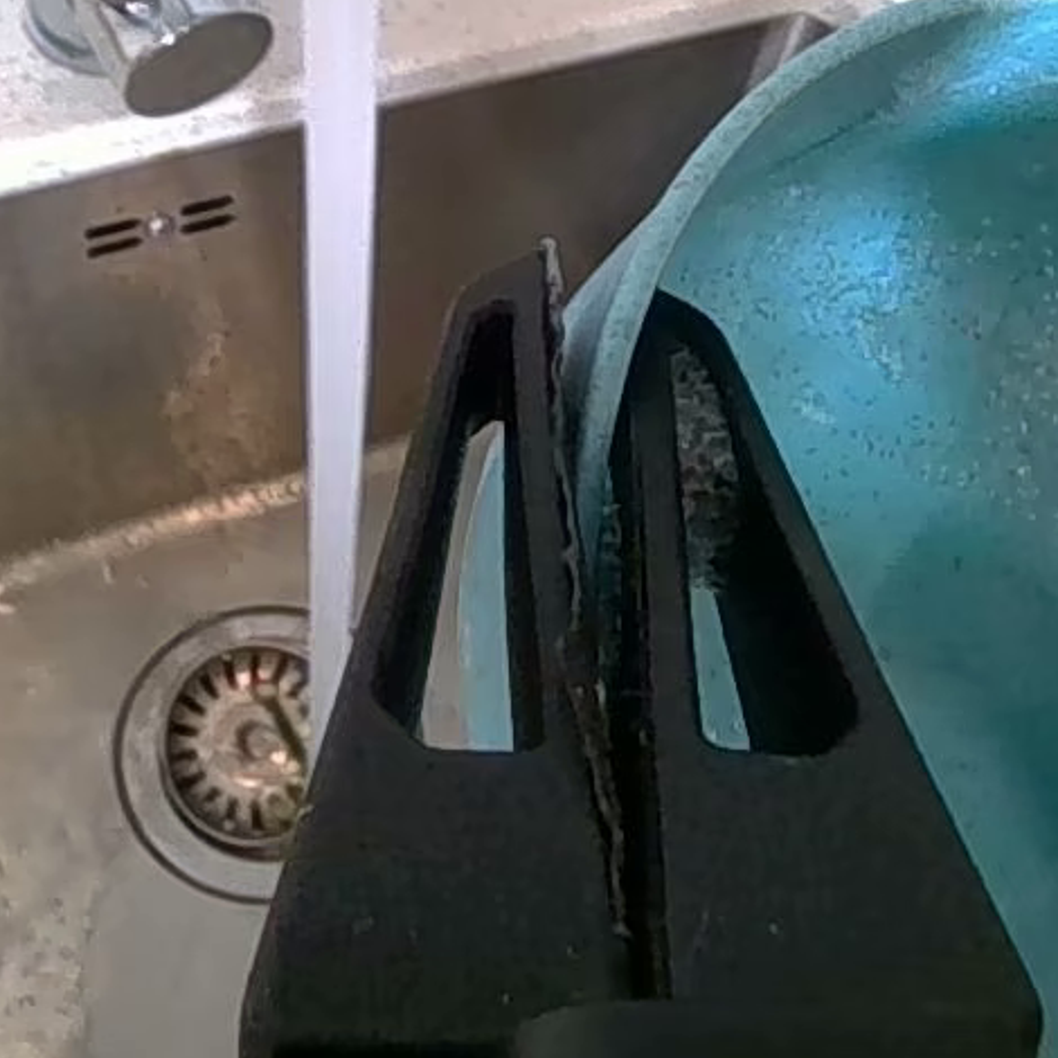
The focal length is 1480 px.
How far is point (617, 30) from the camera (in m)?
0.53
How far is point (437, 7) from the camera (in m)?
0.52
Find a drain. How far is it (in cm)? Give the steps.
Location: (208, 732)
Edges: (211, 617), (211, 892)
Size in the image = 892 - 617 = 275 px
Actual size ≈ 10.8 cm
Distance = focal length · actual size / size in the image = 1480 · 10.8 / 275 = 58.1 cm
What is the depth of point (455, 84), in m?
0.51
